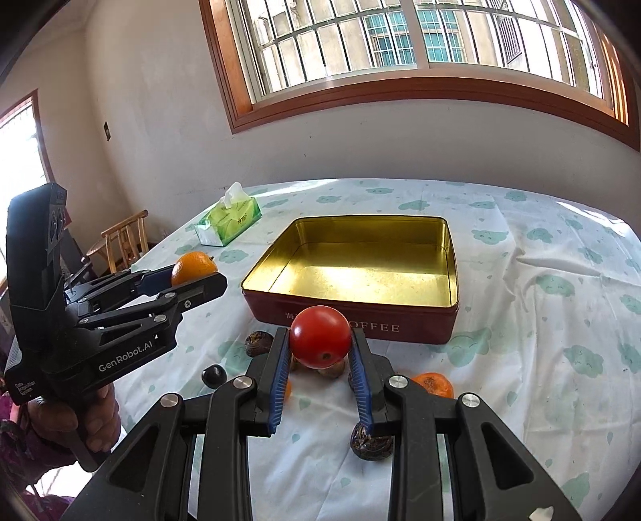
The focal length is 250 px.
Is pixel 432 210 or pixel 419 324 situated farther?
pixel 432 210

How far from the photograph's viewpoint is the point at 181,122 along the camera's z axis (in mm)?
968

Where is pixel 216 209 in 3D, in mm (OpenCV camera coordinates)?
(-224, -141, 498)

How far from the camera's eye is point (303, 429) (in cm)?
17.9

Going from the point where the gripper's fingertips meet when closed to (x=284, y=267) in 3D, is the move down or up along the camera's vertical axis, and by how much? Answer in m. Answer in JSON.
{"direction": "up", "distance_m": 0.044}

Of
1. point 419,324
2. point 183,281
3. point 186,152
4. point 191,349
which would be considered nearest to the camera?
point 183,281

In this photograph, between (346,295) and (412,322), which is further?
(346,295)

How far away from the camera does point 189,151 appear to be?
1.073m

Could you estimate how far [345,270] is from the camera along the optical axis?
0.341 m

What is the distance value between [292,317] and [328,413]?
113mm

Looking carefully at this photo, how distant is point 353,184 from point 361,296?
16.66 inches

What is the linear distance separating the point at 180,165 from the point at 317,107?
96.1 centimetres

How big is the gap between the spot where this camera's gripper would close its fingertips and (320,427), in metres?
0.105

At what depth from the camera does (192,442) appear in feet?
0.198

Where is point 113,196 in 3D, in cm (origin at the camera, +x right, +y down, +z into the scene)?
(-243.9, -90.6, 205.8)

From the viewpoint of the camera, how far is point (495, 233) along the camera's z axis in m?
0.332

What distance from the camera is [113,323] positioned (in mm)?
101

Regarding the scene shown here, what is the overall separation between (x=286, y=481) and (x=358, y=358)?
0.469 feet

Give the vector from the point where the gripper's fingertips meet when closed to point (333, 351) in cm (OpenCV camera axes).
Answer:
(0.6, -0.2, -2.3)

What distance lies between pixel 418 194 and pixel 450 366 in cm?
41.2

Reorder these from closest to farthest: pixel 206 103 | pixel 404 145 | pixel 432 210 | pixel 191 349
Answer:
pixel 191 349 < pixel 432 210 < pixel 404 145 < pixel 206 103

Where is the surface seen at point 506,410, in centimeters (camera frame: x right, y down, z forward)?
(15.6, 11.5, 13.6)

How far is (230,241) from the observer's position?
499mm

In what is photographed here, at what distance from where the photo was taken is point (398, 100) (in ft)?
1.783

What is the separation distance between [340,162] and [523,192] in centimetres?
57.1

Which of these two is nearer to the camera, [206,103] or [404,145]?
[404,145]

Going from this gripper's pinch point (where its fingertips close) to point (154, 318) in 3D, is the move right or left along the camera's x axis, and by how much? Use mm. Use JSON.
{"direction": "left", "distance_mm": 89}
